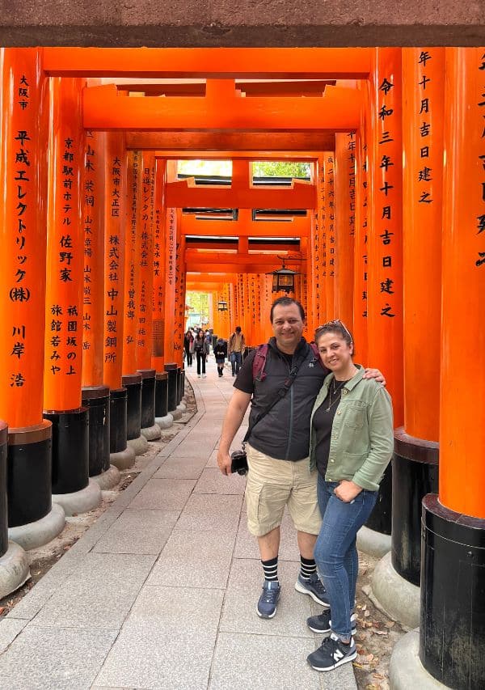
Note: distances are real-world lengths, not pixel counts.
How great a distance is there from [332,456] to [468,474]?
1.81 feet

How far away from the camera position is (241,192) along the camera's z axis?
382 inches

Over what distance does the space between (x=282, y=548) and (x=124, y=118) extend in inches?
169

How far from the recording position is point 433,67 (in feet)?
9.85

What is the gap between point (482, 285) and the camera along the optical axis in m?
1.97

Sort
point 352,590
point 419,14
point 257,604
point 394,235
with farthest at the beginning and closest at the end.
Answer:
1. point 394,235
2. point 257,604
3. point 352,590
4. point 419,14

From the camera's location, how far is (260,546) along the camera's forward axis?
2.71m

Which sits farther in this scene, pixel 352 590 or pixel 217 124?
pixel 217 124

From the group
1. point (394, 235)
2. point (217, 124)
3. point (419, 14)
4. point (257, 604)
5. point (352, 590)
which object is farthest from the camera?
point (217, 124)

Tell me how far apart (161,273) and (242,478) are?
202 inches

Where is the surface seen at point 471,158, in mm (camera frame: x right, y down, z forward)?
(914, -741, 1984)

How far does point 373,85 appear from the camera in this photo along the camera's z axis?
161 inches

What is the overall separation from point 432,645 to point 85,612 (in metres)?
1.79

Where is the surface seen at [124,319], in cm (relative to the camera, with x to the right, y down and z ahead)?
(-174, -38, 733)

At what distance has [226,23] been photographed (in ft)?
4.06

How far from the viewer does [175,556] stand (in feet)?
11.2

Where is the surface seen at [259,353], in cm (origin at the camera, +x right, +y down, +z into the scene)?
(9, 4, 262)

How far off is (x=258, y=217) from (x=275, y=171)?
4296 millimetres

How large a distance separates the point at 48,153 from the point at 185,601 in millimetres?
3604

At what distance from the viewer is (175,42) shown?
1.33 m

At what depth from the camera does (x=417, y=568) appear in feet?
8.97

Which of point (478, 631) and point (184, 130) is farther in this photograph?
point (184, 130)

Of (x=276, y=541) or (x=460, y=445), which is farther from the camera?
(x=276, y=541)
